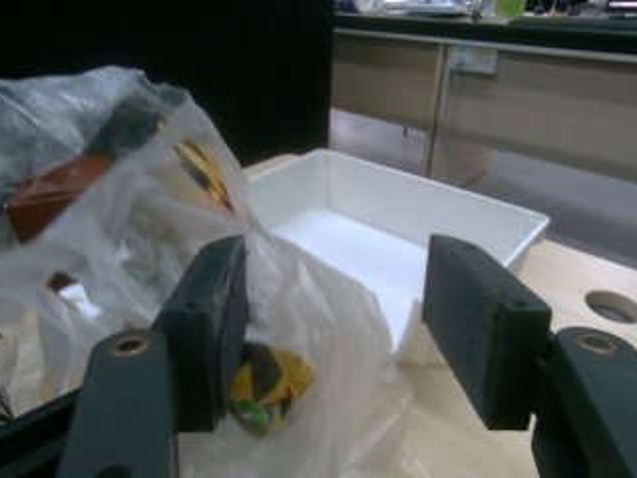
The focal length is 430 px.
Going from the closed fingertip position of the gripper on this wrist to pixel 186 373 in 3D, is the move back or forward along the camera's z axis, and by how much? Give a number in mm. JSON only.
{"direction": "back", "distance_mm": 42}

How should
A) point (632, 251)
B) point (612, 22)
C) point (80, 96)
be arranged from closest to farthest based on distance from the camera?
point (80, 96) < point (612, 22) < point (632, 251)

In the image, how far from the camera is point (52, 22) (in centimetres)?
107.0

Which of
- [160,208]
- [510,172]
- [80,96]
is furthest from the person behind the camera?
[510,172]

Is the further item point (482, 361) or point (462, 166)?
point (462, 166)

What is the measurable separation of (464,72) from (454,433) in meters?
1.555

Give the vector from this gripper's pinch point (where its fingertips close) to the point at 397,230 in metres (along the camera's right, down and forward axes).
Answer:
(0.093, -0.018, 0.429)

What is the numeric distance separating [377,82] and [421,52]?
241mm

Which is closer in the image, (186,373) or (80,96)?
(186,373)

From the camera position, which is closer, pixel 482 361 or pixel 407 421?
pixel 482 361

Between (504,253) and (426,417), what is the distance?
0.212m

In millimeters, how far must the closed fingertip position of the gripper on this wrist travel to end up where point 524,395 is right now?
53

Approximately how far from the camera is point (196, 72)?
55.60 inches

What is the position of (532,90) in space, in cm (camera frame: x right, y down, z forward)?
(72.1, -50.2, 149.2)

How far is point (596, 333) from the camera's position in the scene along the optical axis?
7.0 centimetres

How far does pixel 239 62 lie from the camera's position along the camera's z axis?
1513 mm

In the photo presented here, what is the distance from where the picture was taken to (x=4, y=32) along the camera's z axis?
3.298 feet

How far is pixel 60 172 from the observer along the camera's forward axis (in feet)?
0.784

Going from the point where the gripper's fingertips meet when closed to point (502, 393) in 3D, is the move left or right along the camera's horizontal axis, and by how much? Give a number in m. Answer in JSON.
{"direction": "right", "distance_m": 0.028}

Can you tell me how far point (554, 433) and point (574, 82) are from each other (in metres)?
1.630

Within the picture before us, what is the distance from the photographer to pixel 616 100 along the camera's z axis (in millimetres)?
1353

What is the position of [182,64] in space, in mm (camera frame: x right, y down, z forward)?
(-440, -561, 1369)

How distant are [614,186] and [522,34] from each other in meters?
1.403

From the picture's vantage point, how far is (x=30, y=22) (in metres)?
1.037

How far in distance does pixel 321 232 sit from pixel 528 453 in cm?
32.6

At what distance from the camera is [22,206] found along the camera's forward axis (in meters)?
0.223

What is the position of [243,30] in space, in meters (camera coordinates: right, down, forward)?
(-0.259, -0.718, 1.478)
